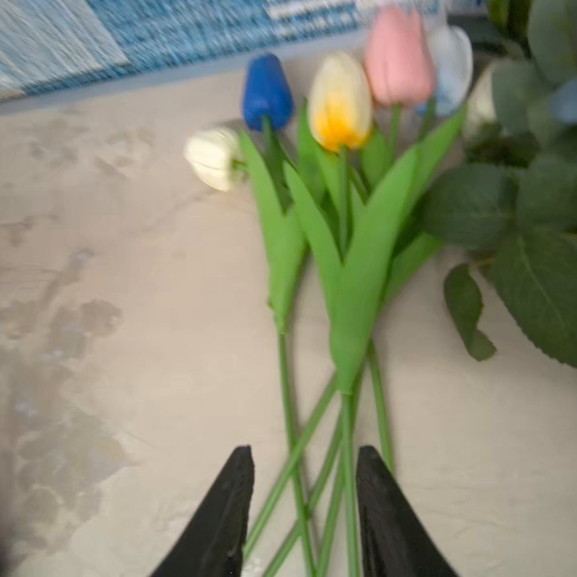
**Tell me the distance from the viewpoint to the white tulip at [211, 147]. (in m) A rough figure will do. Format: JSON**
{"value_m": 0.20}

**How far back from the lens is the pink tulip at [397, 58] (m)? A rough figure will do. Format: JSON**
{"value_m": 0.16}

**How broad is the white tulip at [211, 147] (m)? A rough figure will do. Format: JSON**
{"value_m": 0.03}

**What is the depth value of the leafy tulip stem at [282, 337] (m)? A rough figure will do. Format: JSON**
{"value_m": 0.19}

